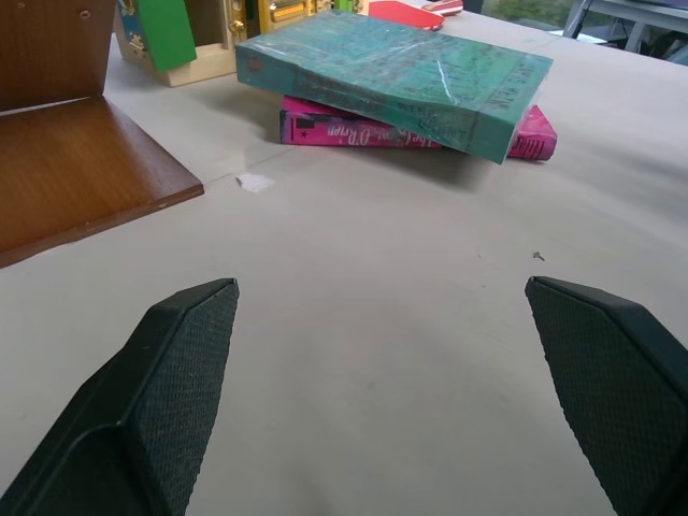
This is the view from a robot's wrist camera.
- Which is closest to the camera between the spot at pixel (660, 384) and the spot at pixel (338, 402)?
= spot at pixel (660, 384)
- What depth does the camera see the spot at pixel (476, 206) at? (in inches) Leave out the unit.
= 11
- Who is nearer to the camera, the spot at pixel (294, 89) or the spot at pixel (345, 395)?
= spot at pixel (345, 395)
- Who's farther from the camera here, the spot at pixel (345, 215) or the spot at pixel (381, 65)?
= spot at pixel (381, 65)
